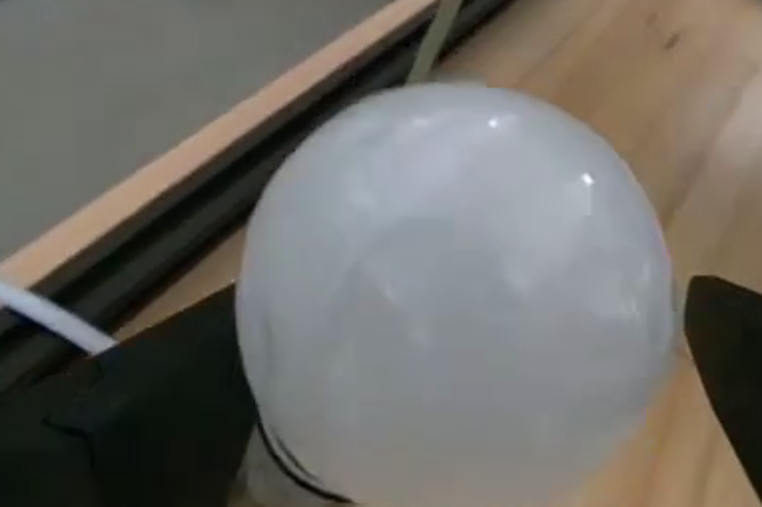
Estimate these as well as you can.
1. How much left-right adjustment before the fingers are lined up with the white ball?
7 mm left
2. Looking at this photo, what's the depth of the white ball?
approx. 78 mm
